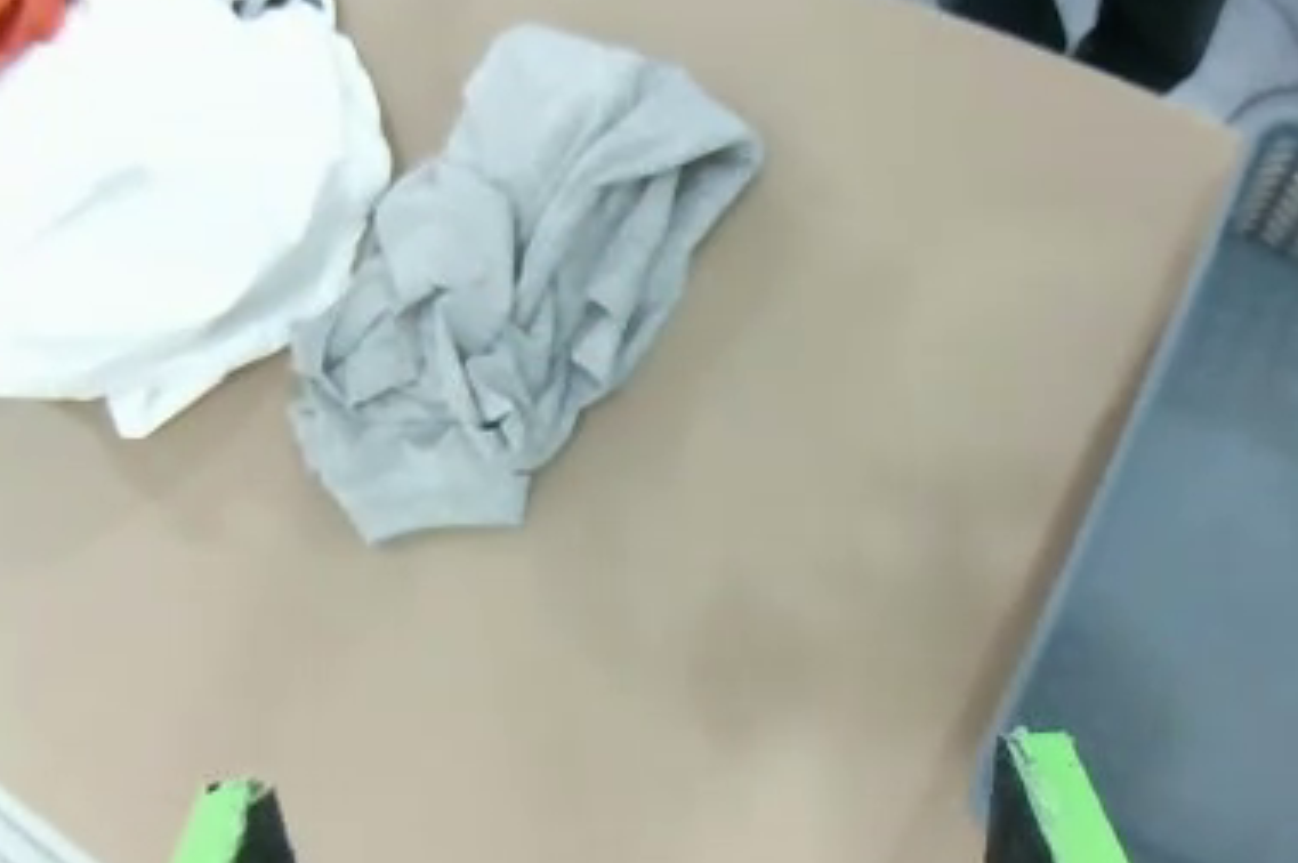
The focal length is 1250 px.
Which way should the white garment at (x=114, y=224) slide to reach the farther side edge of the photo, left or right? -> right
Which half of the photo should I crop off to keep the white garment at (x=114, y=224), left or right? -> right
